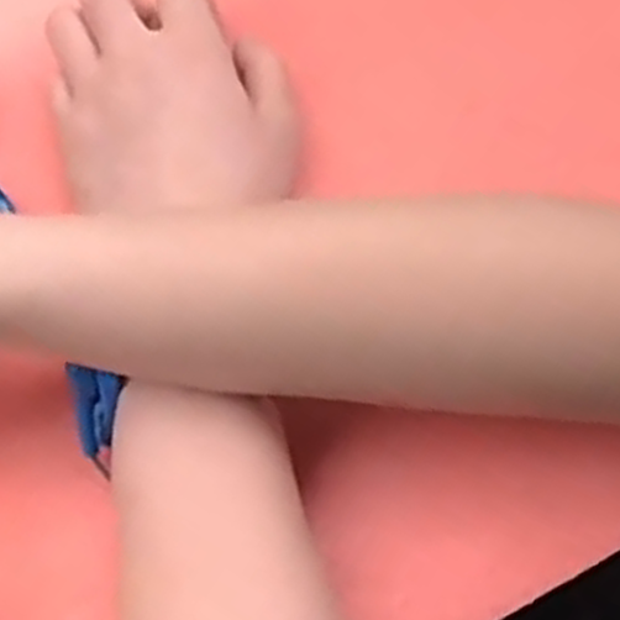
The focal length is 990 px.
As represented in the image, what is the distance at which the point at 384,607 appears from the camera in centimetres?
31.4

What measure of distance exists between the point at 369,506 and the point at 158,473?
7.4 centimetres

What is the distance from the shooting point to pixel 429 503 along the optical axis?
329 mm

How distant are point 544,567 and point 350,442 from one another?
76mm

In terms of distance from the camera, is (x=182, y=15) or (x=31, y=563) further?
(x=182, y=15)

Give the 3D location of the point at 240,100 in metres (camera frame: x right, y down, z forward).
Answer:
(-0.025, -0.075, 0.358)

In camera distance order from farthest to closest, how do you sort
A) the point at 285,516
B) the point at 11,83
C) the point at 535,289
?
the point at 11,83
the point at 285,516
the point at 535,289

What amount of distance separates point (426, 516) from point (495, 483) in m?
0.026

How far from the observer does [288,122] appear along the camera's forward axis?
0.373 meters

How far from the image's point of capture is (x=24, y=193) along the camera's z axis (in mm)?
379

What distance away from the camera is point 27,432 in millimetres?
336

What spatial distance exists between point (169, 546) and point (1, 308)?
0.083m

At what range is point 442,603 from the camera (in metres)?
0.315

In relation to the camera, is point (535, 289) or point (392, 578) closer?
point (535, 289)

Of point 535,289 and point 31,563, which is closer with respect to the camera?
point 535,289

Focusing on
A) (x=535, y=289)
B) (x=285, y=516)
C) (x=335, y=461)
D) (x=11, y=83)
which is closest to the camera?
(x=535, y=289)

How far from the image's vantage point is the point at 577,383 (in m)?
0.274

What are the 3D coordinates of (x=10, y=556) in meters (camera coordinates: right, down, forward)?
(-0.092, 0.076, 0.310)

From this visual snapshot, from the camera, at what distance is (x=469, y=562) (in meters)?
0.321

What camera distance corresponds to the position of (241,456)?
1.005ft

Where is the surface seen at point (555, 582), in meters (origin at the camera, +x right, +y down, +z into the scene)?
(0.080, 0.089, 0.318)

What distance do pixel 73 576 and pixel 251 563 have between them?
6.1 cm

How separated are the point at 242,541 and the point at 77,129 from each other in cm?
17.2
